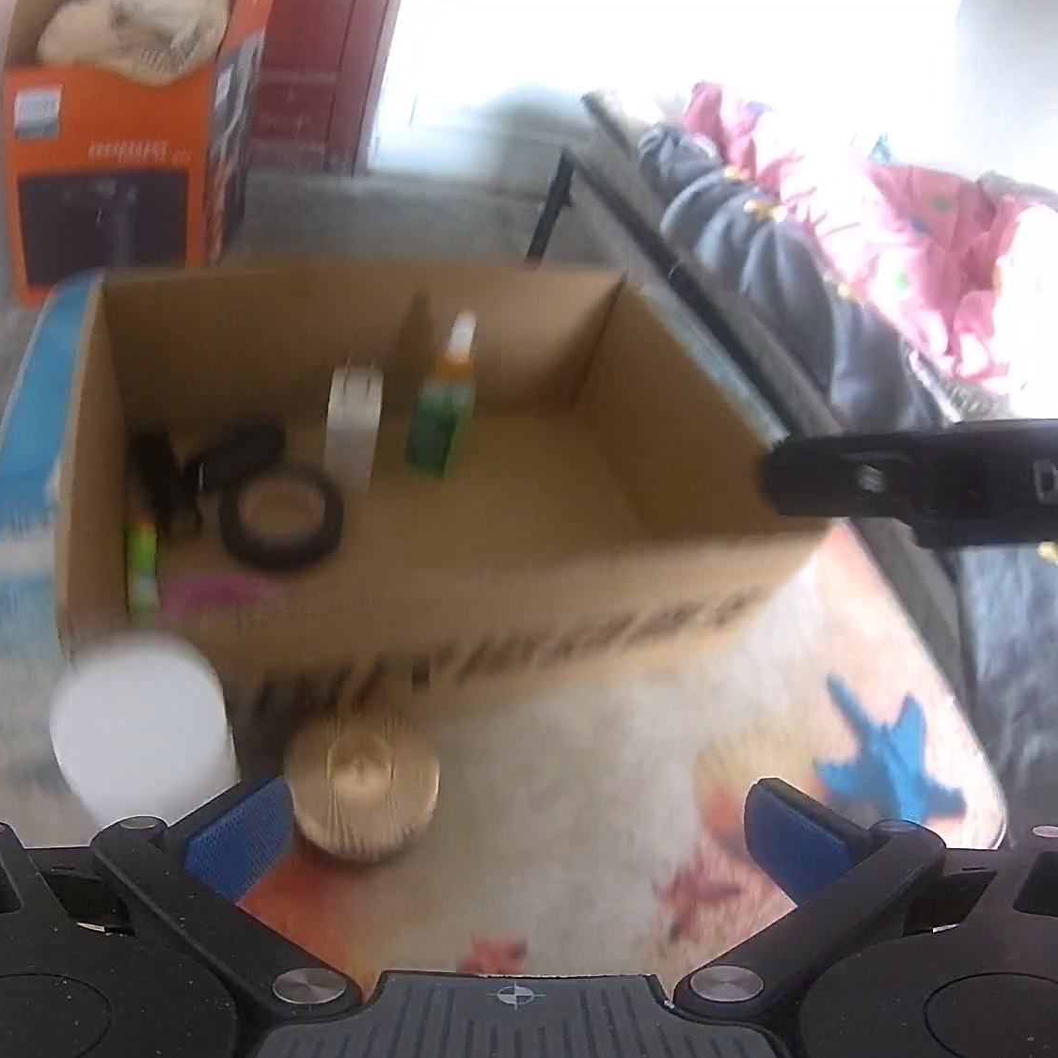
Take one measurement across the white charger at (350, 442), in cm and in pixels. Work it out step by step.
True size ≈ 6.9 cm
Opposite edges: (345, 491), (359, 365)
Apparent size = √((359 - 345)² + (491 - 365)²) = 127 px
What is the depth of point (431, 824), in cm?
27.6
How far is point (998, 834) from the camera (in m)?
0.350
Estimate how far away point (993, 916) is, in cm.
6.3
